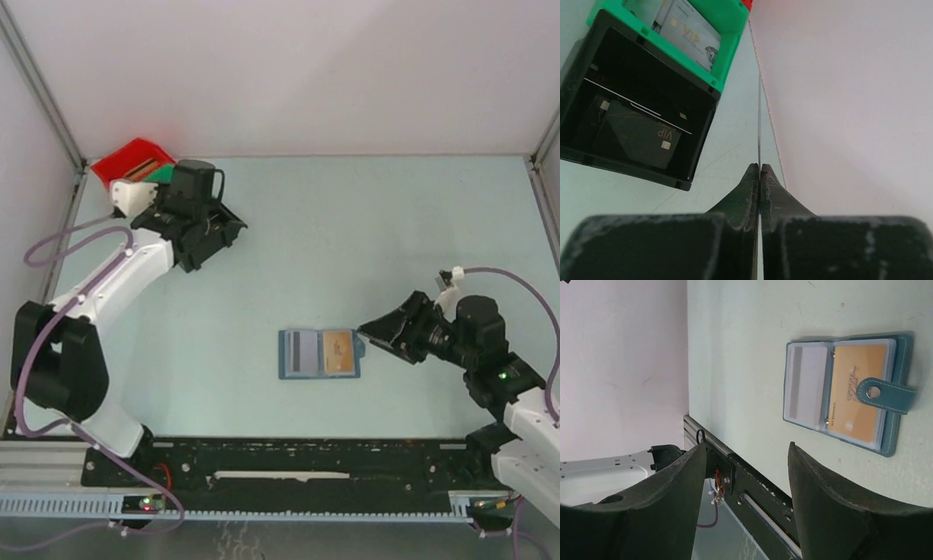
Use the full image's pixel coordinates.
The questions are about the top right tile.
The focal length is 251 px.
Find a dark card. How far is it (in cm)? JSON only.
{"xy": [633, 137], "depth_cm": 27.3}
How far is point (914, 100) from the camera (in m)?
0.34
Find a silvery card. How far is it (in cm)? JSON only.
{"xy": [690, 37], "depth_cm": 32.4}
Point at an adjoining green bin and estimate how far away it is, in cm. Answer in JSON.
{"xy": [727, 14], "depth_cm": 33.0}
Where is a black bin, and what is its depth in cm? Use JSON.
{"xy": [614, 166], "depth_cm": 21.3}
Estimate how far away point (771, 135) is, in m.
0.53
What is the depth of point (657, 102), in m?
0.29
